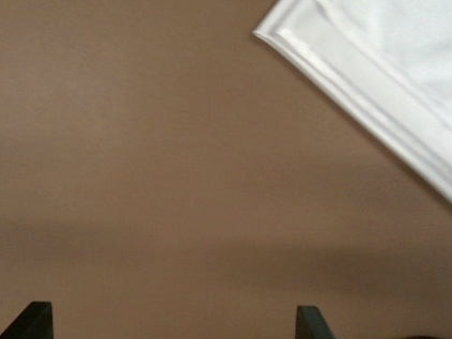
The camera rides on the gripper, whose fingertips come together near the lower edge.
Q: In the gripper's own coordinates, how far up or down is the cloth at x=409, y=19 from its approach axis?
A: Up by 16.3 centimetres
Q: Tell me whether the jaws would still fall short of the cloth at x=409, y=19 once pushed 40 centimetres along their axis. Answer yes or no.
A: No
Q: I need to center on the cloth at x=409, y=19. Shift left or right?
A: Right
